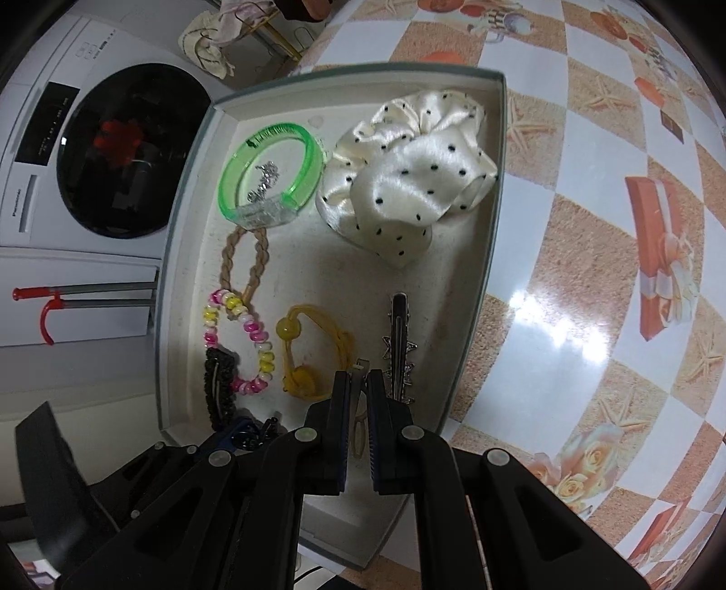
**Question:** Need the closer of the point at (x=418, y=149) and the silver clip at (x=399, y=345) to the camera. Reply in plain English.
**Answer:** The point at (x=418, y=149), it seems.

**Question:** Which is closer to where the photo was taken from, the point at (x=419, y=211) or the point at (x=345, y=527)? Reply in plain English.
**Answer:** The point at (x=419, y=211) is in front.

**Question:** What depth would a depth sensor at the camera report for the orange-and-white checked cloth at (x=590, y=272)? In m, please. Reply in plain English.
**Answer:** That's 0.105 m.

**Question:** In this image, is the thin beige hair clip at (x=359, y=436) over 0.07 m away from the camera? (Y/N)
**Answer:** Y.

**Question:** What's the range from the camera to the point at (x=400, y=365)? In m, please. Reply in plain English.
**Answer:** Close to 0.136 m.

**Question:** how far away is the point at (x=351, y=246) from the camera in this shot
In m, please. Reply in plain English.
**Answer:** It's 0.150 m away.

